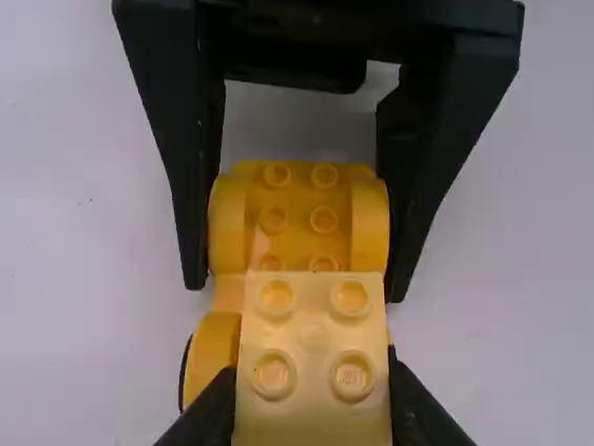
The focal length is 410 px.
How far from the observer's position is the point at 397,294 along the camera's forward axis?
0.133m

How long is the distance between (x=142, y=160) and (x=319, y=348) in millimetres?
126

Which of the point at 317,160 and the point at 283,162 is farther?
the point at 317,160

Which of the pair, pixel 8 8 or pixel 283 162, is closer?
pixel 283 162

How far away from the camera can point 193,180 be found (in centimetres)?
11.2

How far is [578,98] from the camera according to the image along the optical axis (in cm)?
17.8

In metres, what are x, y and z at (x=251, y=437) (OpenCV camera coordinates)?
(-0.009, 0.042, 0.080)

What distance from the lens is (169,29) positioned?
0.096 m

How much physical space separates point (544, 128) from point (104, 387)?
199mm

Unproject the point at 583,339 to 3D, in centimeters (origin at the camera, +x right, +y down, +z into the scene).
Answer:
(9.9, 4.0, 13.7)

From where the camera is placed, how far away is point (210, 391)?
0.077 meters

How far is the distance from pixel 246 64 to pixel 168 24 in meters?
0.046

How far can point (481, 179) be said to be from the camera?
0.540 feet

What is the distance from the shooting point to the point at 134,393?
0.452ft

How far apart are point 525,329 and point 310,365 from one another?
0.095 metres

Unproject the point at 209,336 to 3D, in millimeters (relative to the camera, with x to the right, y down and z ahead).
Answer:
(-23, 30, 110)

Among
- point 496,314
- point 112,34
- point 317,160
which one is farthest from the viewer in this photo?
point 112,34

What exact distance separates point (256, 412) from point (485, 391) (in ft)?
0.293

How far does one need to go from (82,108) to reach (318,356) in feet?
0.543

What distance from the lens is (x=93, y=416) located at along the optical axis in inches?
5.34

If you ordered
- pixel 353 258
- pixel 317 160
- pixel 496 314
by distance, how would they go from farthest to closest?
pixel 317 160
pixel 496 314
pixel 353 258

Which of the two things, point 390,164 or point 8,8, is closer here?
point 390,164

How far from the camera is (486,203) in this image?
16.0cm
